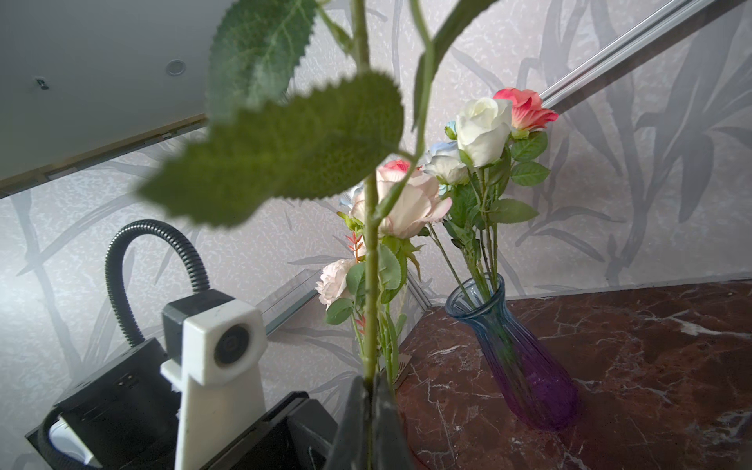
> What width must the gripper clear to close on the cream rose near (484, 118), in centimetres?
4.6 centimetres
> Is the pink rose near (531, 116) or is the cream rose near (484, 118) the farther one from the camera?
the pink rose
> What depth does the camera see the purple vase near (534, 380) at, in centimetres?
39.9 centimetres
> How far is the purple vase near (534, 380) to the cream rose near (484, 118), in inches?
14.8 inches
